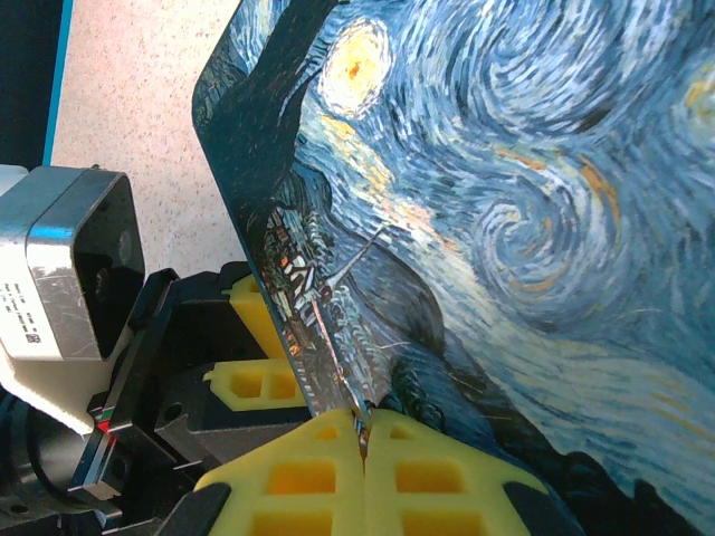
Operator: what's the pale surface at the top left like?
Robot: Light, speckled, off-white surface
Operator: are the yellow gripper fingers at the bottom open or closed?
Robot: Their tips are together, so they look closed or nearly closed.
Operator: Please tell me whether the point at (440, 230) or the point at (336, 495) is farther from the camera.
Robot: the point at (440, 230)
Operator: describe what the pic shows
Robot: A wrist-view shot of yellow gripper fingers over a mat-like sheet printed with Van Gogh's Starry Night, with another camera and black and yellow robot hardware at the left.
